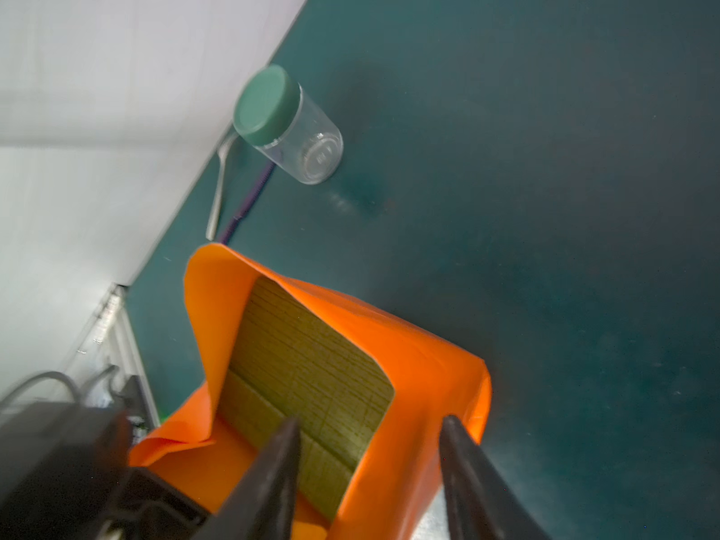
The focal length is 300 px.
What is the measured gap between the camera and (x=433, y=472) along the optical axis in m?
0.132

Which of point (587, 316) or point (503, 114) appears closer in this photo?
point (587, 316)

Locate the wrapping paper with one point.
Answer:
(432, 393)

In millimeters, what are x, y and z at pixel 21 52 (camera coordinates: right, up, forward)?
(-449, 268, 395)

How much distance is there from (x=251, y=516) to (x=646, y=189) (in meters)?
0.317

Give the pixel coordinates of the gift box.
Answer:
[311,374]

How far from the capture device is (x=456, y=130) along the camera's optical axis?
331 mm

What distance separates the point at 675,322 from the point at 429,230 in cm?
19.3

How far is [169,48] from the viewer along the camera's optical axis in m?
0.489

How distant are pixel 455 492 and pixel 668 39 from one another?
38.0 centimetres

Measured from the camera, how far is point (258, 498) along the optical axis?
0.230 ft

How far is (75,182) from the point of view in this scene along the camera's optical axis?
50.2cm

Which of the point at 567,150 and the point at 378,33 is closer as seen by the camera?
the point at 567,150

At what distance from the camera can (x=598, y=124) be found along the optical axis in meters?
0.263

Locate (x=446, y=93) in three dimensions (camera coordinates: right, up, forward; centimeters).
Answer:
(10.1, 19.2, 35.1)

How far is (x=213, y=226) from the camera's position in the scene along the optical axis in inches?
20.09

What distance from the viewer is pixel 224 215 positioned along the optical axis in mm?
506

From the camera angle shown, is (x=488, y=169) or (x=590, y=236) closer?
(x=590, y=236)

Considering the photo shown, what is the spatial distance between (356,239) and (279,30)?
0.476 meters
